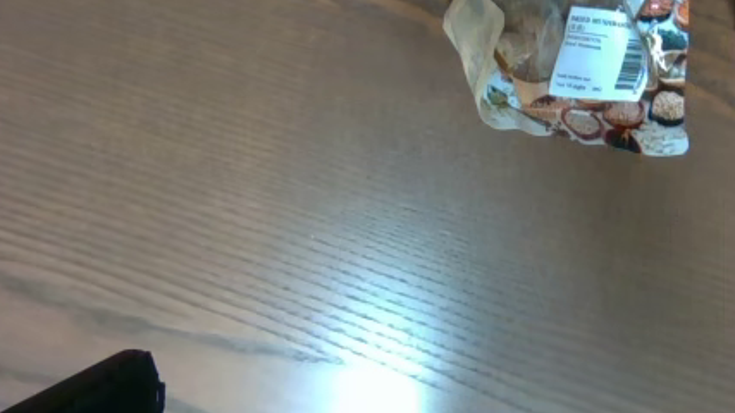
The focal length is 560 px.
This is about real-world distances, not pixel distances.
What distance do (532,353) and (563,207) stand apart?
8.0cm

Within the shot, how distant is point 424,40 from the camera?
27.9cm

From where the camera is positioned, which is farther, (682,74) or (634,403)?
(634,403)

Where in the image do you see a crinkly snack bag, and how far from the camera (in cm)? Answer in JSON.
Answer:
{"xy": [577, 23], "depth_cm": 23.4}

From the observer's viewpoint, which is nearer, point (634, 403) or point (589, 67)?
point (589, 67)

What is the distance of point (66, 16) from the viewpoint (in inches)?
12.01

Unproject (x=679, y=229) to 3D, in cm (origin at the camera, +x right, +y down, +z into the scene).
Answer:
(16.0, 1.2, 27.3)

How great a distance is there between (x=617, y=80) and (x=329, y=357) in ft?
0.672

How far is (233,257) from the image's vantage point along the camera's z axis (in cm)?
31.0

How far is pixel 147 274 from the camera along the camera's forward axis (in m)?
0.319

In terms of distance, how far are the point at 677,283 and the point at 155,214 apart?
279 mm

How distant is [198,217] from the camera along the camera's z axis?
310 millimetres

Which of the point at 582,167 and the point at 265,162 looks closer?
the point at 582,167

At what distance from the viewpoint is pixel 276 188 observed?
301mm

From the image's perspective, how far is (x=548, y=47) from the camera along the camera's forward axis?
0.237m

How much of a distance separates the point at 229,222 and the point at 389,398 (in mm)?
128

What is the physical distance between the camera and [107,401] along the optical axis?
81 millimetres

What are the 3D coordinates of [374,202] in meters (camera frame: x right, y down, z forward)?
(0.004, -0.002, 0.294)
